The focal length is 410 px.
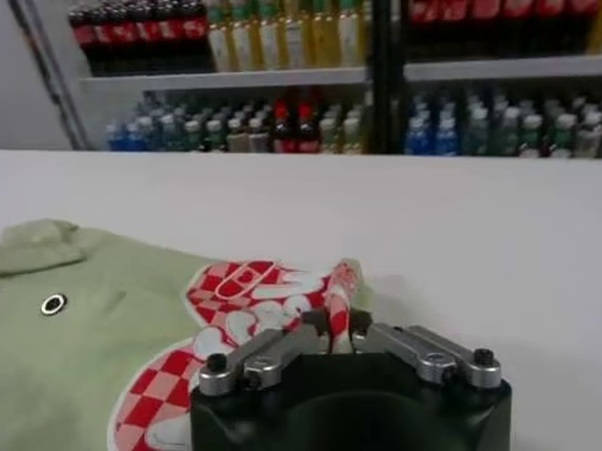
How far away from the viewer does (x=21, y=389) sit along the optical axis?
0.766ft

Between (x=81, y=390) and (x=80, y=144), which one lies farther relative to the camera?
(x=80, y=144)

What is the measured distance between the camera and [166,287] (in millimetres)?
287

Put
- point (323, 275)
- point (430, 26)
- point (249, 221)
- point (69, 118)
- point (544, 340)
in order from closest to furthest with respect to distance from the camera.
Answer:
point (544, 340) < point (323, 275) < point (249, 221) < point (430, 26) < point (69, 118)

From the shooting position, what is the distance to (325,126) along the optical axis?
1189 millimetres

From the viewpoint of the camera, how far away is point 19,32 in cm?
198.0

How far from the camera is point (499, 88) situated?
1187mm

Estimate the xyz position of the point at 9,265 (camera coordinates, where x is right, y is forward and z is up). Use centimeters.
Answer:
(-22.7, 33.0, -3.1)

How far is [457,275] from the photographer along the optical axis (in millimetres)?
259

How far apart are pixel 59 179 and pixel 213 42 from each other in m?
0.83

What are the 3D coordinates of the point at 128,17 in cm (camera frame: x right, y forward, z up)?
(-48.7, 118.2, 58.7)

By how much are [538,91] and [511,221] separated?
1116 mm

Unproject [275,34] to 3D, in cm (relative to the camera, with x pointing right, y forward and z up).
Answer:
(-6.8, 110.3, 51.2)

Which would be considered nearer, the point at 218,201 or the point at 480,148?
the point at 218,201

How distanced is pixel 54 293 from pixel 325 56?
0.98 metres

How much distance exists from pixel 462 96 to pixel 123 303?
3.939ft

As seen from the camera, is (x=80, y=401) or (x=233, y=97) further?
(x=233, y=97)

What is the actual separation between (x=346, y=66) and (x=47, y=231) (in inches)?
35.79

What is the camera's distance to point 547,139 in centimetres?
104.2

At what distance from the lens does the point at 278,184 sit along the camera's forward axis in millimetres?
394

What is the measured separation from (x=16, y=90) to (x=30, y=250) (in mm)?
2322

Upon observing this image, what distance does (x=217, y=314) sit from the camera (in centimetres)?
25.7

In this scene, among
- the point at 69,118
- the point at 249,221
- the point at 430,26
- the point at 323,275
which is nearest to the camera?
the point at 323,275
